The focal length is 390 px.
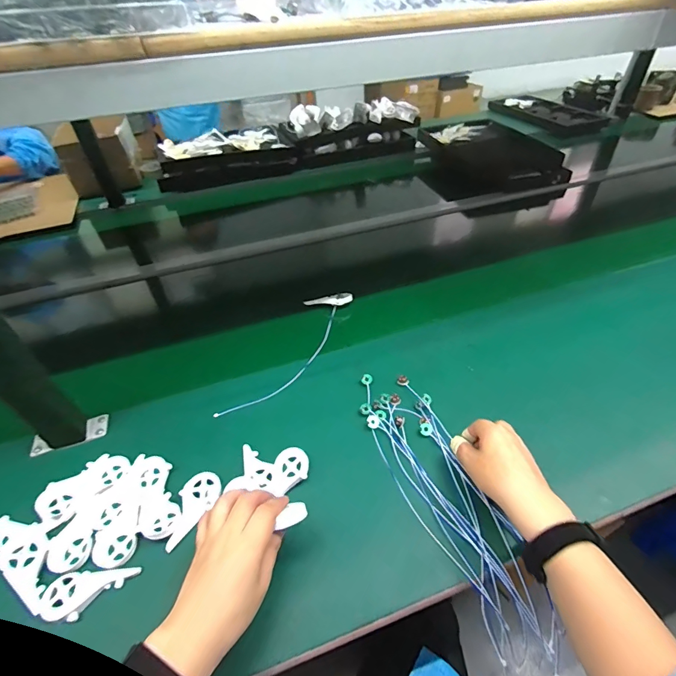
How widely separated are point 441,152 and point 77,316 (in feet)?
5.463

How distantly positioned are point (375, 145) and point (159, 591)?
4.575ft

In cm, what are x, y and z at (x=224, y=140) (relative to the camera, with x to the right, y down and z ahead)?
(-38.2, -66.7, 130.7)

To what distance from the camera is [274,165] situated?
1.322 metres

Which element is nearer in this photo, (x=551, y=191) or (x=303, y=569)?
(x=303, y=569)

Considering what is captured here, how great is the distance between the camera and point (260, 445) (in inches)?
21.30

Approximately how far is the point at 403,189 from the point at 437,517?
53.50 inches

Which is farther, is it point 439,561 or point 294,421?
point 294,421

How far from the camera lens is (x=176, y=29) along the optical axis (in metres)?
0.346

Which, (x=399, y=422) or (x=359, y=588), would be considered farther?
(x=399, y=422)

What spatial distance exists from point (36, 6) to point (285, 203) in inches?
43.29

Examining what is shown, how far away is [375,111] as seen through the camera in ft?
4.425

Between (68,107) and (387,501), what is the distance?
543 mm

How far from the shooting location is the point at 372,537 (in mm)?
459

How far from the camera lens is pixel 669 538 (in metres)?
0.981

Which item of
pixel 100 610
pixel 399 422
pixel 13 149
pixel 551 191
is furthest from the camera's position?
pixel 13 149

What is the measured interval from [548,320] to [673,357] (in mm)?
191

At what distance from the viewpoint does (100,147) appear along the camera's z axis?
1.086 meters

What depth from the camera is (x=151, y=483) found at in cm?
50.7

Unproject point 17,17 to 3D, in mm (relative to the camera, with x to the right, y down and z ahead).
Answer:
(-257, -257, 312)

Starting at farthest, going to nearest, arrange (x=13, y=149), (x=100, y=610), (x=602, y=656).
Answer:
(x=13, y=149) > (x=100, y=610) > (x=602, y=656)

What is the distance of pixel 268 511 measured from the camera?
0.381 metres

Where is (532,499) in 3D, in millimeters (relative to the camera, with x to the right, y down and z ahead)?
(188, 156, 370)
